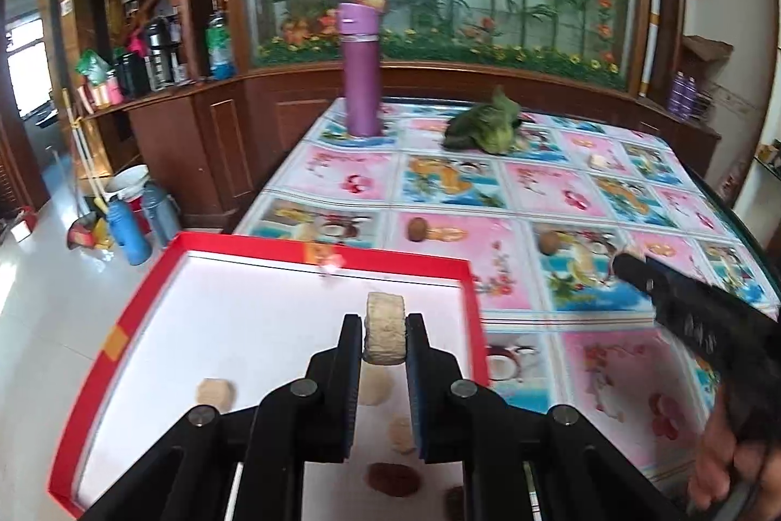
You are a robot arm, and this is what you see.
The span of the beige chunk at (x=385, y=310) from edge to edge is 1.4 cm.
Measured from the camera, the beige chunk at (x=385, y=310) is 11.7 cm away.
